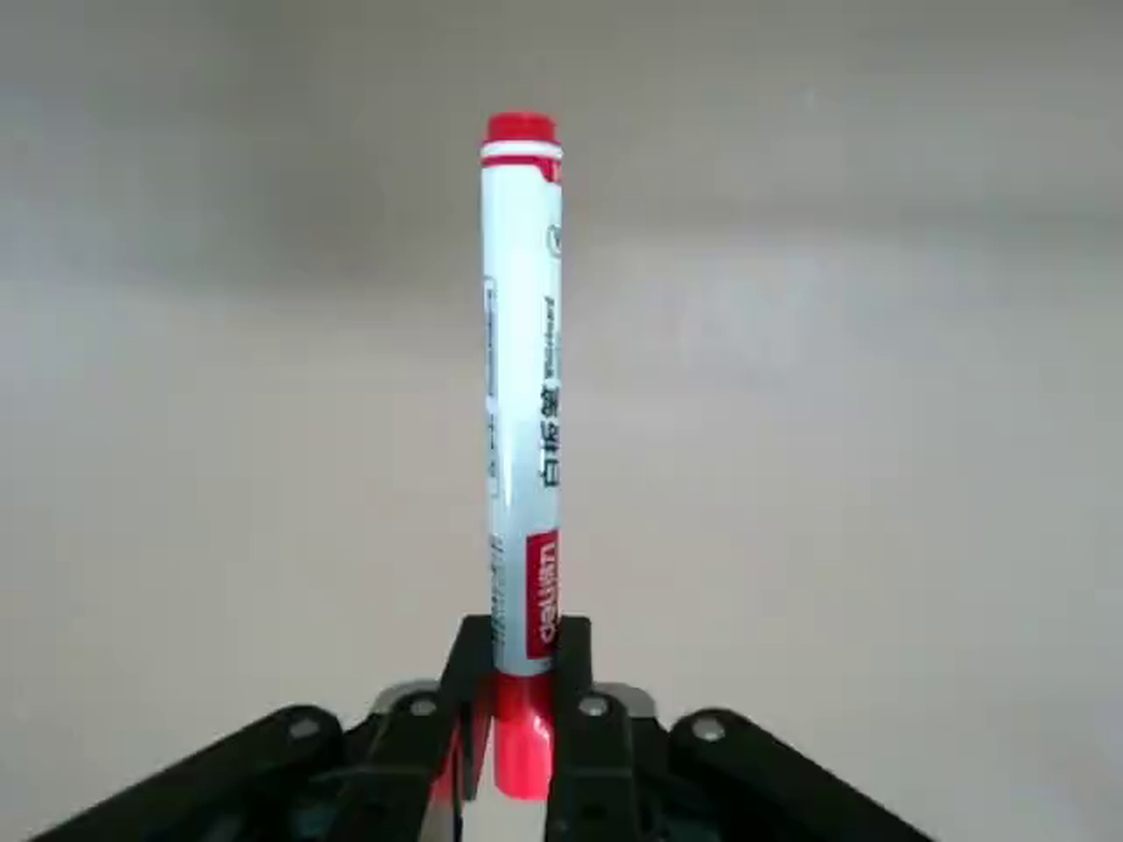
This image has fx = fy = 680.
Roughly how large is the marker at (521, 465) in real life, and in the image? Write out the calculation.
True span ≈ 12.9 cm
Endpoints: (521, 113), (521, 797)
Span in pixels = 797 − 113 = 684 px
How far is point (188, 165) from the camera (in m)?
0.287
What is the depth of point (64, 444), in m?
0.334
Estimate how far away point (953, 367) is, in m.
0.348
